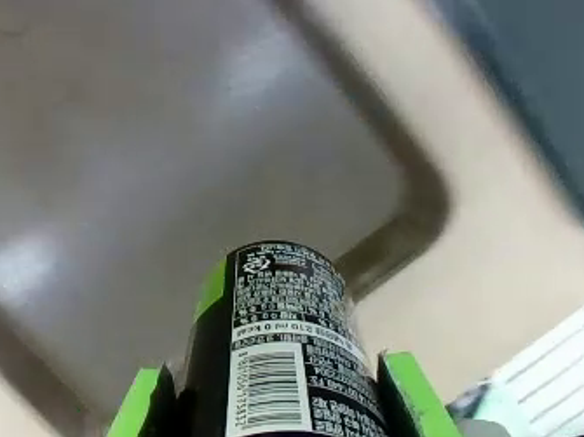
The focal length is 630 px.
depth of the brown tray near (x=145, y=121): 34 cm.
